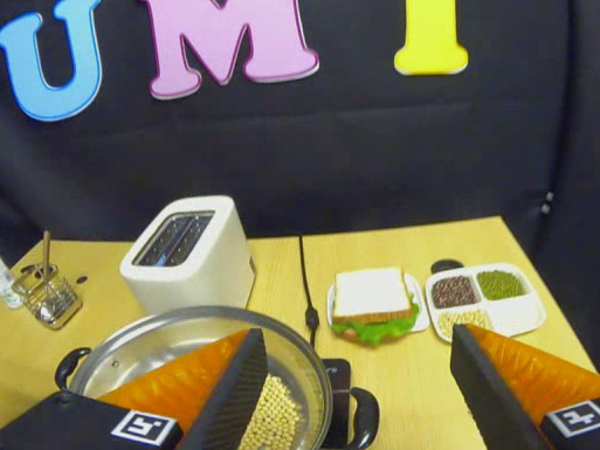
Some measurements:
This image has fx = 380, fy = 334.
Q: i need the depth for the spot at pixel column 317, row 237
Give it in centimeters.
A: Estimated at 74.5 cm.
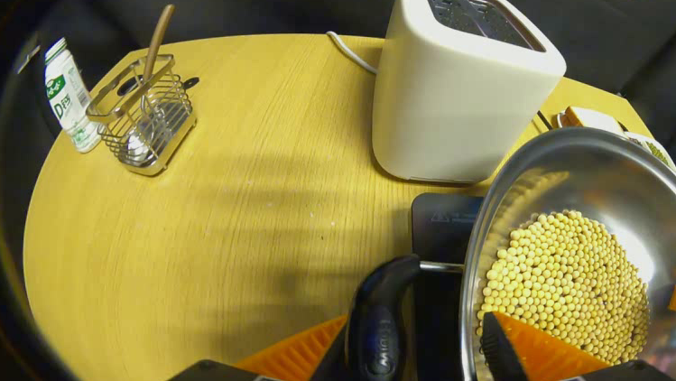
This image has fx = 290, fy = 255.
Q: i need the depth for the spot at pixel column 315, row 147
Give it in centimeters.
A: Estimated at 30.5 cm.
